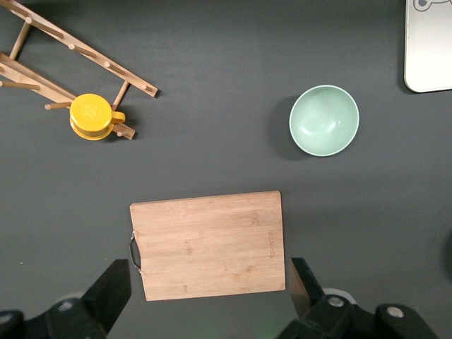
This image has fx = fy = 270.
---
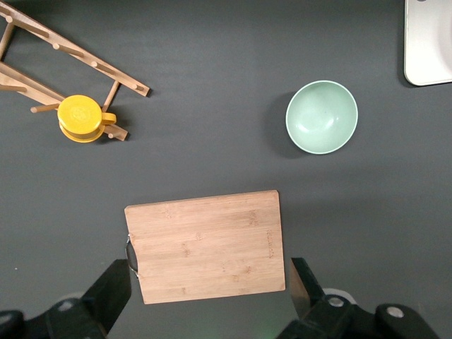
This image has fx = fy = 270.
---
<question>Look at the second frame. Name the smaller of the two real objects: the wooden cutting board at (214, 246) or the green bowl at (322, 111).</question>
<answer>the green bowl</answer>
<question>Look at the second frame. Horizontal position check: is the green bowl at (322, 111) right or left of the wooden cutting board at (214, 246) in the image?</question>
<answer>right</answer>
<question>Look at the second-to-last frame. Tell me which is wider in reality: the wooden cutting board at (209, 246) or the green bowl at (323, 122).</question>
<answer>the wooden cutting board</answer>
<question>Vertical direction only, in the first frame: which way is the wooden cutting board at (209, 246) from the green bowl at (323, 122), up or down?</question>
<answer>down</answer>
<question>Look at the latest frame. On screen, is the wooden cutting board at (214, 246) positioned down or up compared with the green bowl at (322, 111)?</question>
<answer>down</answer>
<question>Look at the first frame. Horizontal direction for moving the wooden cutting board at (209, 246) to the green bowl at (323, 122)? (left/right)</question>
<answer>right</answer>
